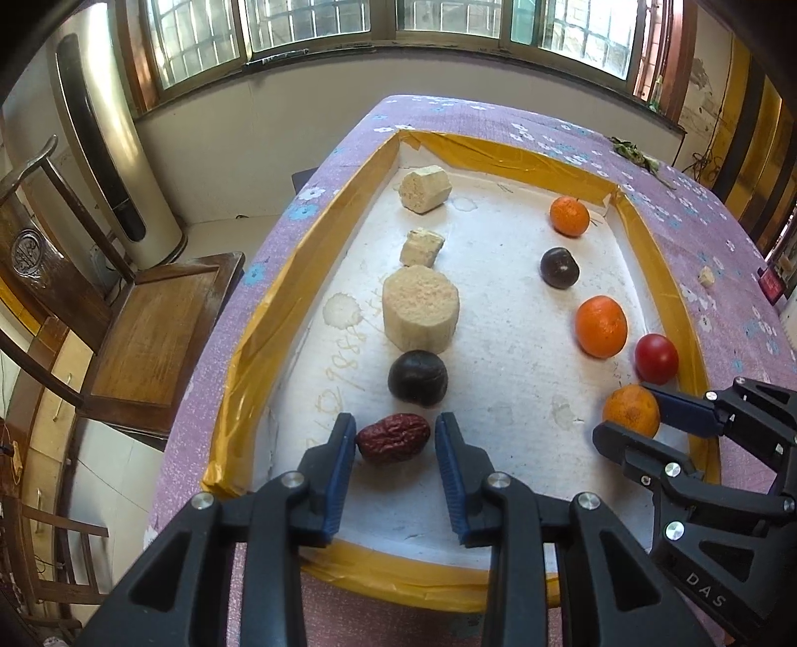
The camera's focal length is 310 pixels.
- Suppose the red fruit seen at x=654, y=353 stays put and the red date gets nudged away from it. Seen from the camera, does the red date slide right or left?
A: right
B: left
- B
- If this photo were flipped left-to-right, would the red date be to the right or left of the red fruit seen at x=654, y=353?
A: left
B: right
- B
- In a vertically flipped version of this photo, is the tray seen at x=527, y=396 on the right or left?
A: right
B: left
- A
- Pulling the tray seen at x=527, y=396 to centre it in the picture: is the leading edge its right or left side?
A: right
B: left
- B
